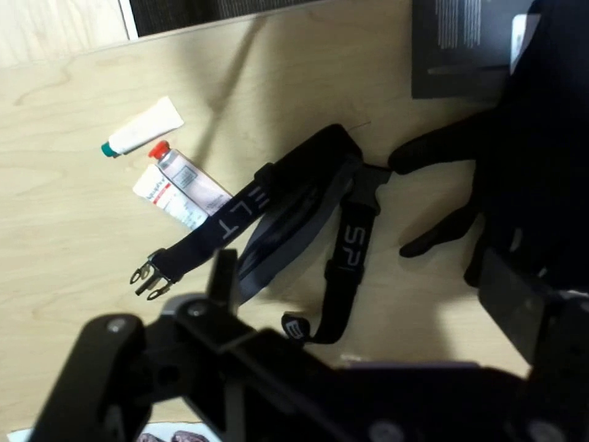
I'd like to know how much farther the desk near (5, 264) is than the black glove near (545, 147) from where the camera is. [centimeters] My estimate is 13.3 centimetres.
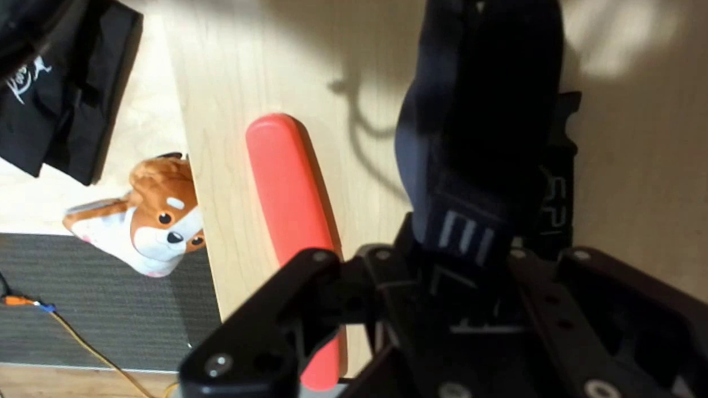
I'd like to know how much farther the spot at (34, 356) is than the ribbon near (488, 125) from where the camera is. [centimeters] My estimate is 137.6 centimetres.
